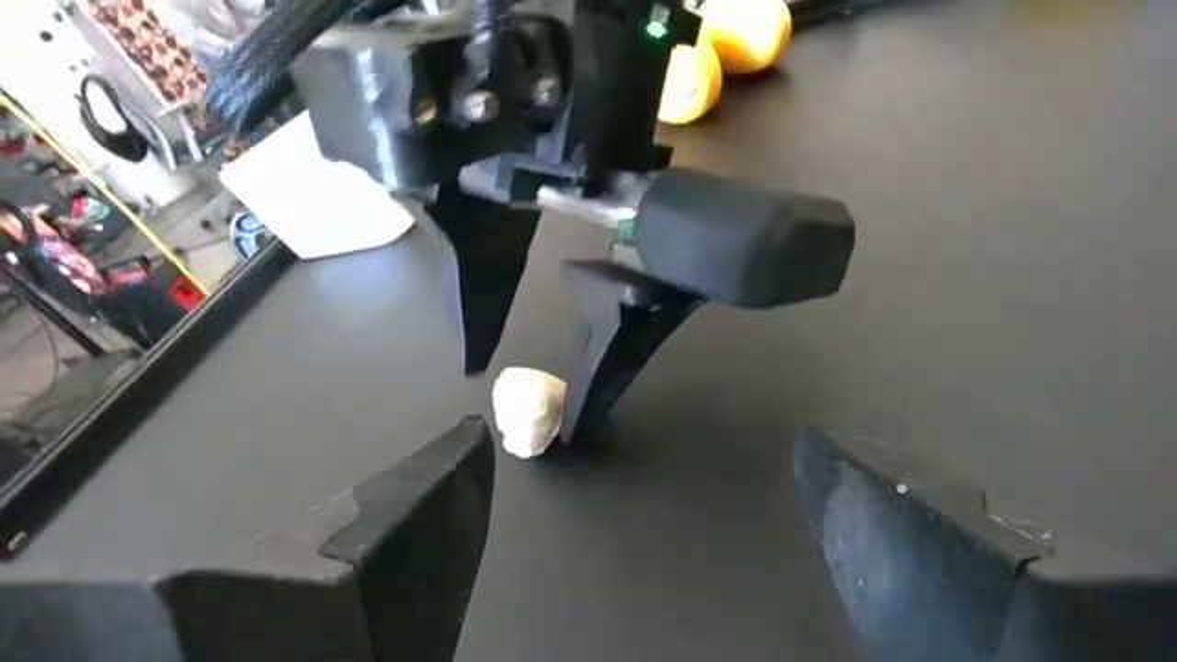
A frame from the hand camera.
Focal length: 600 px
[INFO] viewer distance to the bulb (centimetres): 20.3
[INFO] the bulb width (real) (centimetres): 2.5
